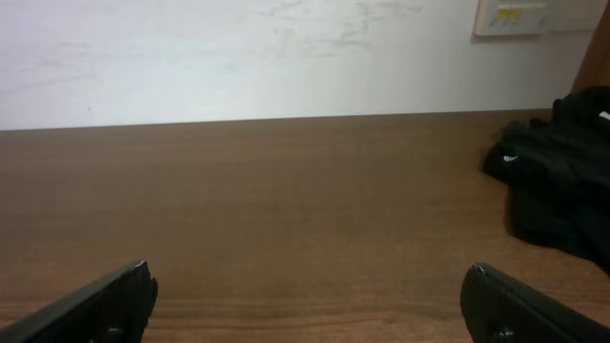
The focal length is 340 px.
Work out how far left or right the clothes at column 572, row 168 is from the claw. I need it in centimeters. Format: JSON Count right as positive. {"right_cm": 31.4}
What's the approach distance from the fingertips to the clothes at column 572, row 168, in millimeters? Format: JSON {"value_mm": 284}
